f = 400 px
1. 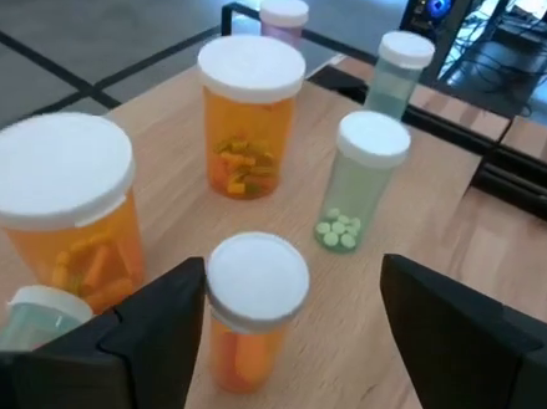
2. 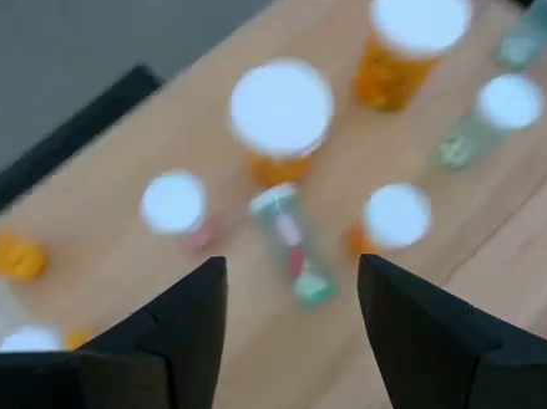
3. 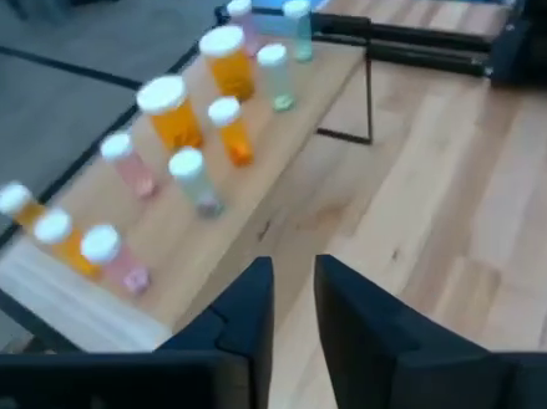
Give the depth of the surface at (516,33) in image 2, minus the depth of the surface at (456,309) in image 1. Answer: 16.8cm.
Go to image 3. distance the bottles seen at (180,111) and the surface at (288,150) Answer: 10.4cm.
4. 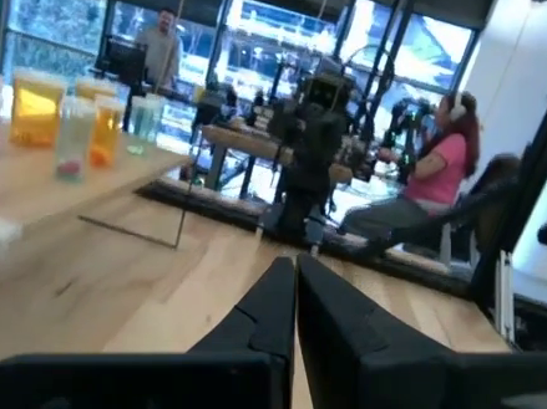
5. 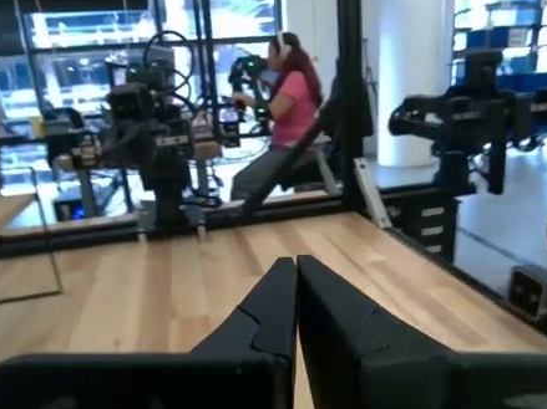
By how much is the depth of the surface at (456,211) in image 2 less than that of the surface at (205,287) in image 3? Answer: 7.5cm.
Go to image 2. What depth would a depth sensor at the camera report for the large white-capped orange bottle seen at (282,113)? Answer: 17.3cm.
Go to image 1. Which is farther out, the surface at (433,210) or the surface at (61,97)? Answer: The surface at (61,97).
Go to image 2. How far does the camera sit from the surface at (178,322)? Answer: 6.8cm.
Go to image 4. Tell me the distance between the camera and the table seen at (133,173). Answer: 37.8cm.
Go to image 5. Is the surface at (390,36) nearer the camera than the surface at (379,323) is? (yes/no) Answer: No.
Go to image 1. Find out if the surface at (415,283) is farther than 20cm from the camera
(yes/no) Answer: No.
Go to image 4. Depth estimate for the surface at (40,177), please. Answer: 29.7cm.
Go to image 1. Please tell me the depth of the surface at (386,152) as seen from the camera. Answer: 14.3cm.
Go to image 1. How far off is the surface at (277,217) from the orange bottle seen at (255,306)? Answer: 10.2cm.
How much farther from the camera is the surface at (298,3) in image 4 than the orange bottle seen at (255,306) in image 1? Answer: 402.8cm.
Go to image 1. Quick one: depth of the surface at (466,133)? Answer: 49.1cm.
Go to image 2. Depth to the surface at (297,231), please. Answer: 22.7cm.
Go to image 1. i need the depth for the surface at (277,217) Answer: 19.7cm.
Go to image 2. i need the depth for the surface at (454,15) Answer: 18.9cm.
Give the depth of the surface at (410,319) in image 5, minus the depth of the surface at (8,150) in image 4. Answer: 11.4cm.
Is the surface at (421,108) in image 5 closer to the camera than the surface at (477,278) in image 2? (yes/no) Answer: No.
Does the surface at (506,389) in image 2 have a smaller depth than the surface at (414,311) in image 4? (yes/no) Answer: Yes.
